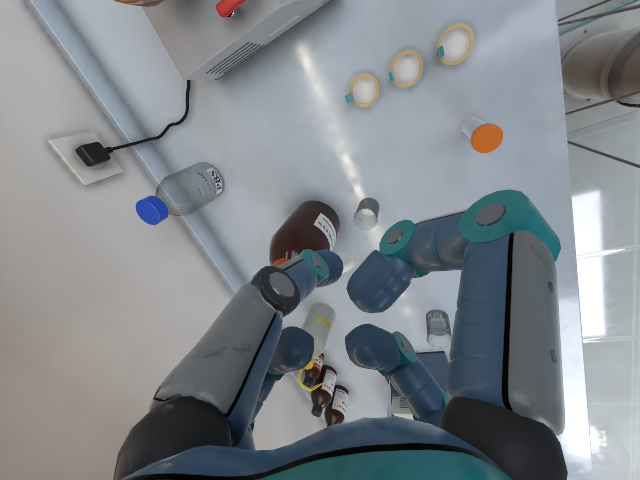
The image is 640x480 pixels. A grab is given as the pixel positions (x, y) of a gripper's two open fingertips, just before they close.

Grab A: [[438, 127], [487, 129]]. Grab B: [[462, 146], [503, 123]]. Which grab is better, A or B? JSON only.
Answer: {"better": "B", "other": "finger_hits_object"}

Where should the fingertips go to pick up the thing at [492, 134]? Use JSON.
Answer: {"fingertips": [[464, 151], [500, 116]]}

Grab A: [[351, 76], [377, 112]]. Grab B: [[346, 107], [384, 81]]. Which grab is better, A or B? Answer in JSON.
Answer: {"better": "B", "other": "misses"}

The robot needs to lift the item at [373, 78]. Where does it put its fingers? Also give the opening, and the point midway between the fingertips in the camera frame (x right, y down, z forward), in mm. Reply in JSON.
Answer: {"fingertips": [[346, 108], [382, 75]], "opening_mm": 72, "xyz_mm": [71, -239, 442]}

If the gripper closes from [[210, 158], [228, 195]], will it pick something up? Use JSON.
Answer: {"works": true}

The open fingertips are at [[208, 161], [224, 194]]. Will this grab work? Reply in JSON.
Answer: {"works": true}

